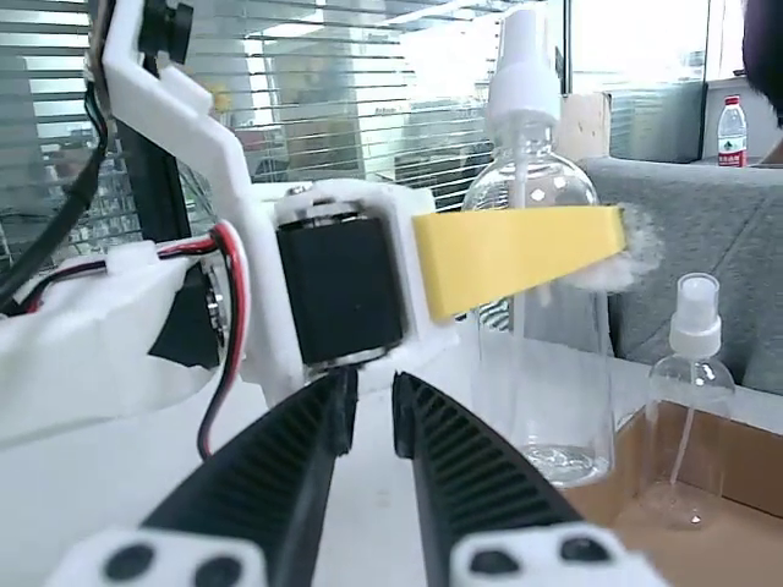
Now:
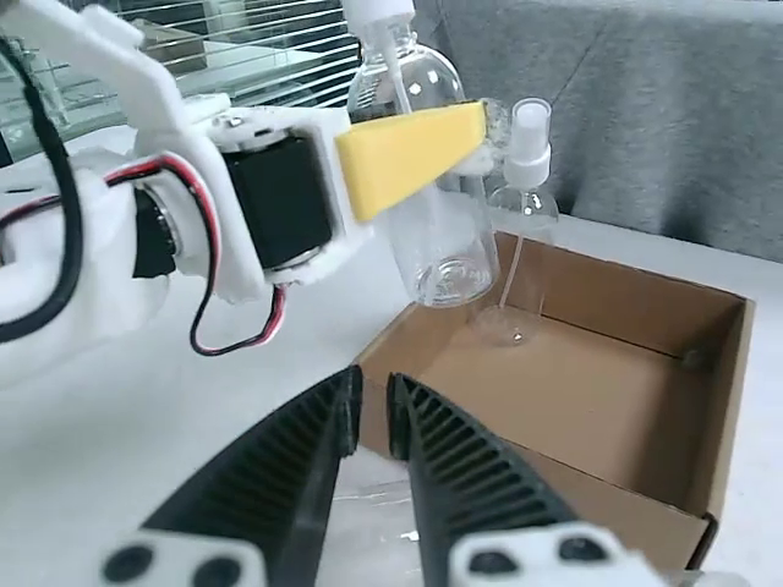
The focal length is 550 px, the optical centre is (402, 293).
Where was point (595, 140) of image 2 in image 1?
[763, 308]
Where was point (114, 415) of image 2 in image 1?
hidden
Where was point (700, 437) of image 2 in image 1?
out of view
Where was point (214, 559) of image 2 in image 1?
on the gripper
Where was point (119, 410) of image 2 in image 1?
hidden
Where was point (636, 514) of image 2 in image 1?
out of view
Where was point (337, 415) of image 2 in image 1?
on the gripper
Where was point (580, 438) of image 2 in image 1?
out of view
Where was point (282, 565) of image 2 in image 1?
on the gripper
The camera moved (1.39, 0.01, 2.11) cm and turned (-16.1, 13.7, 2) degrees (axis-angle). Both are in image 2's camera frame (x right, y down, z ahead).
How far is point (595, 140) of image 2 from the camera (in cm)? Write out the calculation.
In image 1: (763, 308)
Lens distortion: small
Corrected for the turn = (763, 308) rotated by (16.1, -13.7, -2) degrees = (603, 148)
Parallax in x = 603 - 595 = 8 px, too small to triangulate
Depth ≈ 43.9 cm
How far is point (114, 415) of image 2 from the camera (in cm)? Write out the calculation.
In image 1: hidden, so can't triangulate
Depth ≈ 29.2 cm
